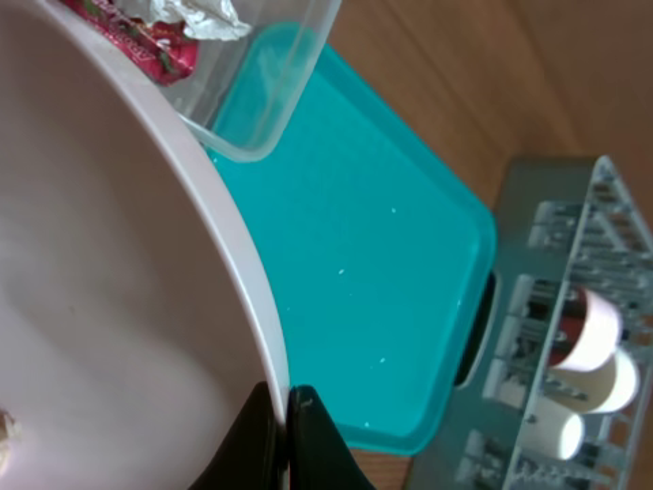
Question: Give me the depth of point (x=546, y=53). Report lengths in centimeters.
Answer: ~62.9 centimeters

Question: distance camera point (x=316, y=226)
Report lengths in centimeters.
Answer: ~38.8 centimeters

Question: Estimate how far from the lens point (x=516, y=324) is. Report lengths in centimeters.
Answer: ~54.1 centimeters

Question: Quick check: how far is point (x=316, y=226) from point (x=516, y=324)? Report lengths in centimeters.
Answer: ~29.8 centimeters

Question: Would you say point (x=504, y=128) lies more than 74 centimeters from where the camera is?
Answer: No

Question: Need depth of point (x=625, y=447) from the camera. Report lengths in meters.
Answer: ~0.826 meters

